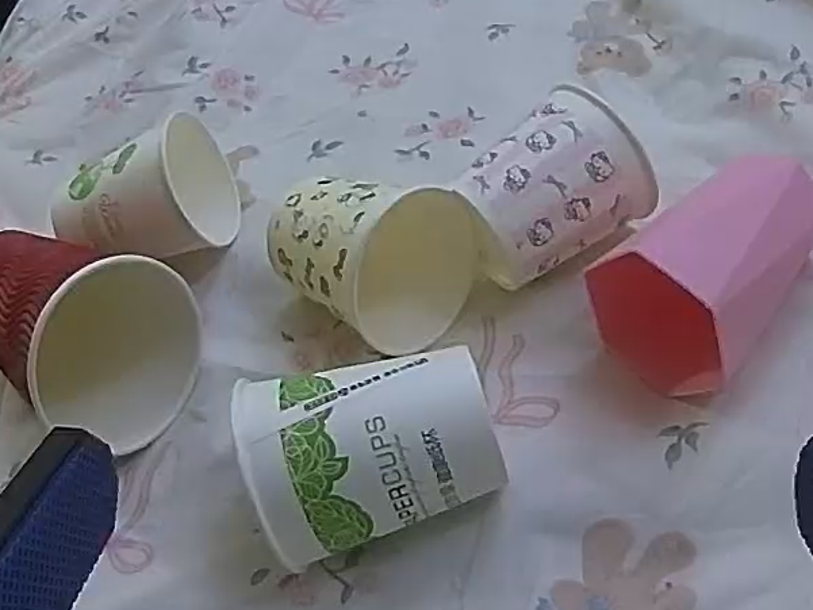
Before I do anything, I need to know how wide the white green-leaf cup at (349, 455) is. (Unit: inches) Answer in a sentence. The estimated width of the white green-leaf cup at (349, 455) is 3.2 inches.
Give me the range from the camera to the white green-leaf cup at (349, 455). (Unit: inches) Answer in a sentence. The white green-leaf cup at (349, 455) appears at a camera distance of 9.9 inches.
